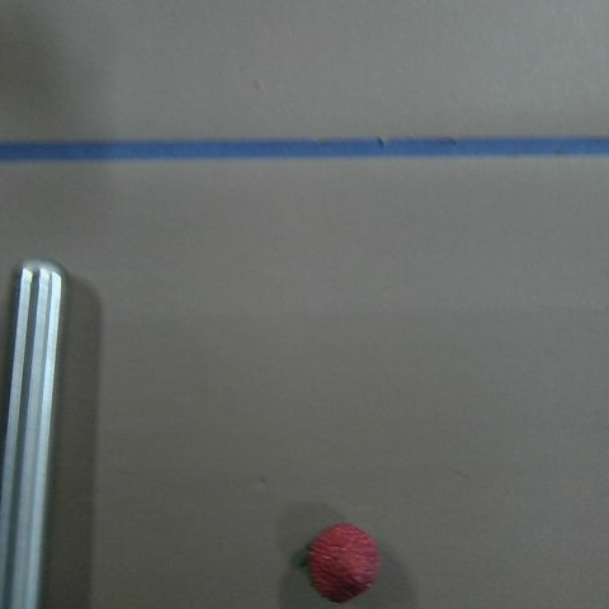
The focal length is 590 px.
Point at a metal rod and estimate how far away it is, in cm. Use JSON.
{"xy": [42, 279], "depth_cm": 25.6}
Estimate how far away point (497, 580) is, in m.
0.269
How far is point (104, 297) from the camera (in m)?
0.274
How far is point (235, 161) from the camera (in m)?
0.283
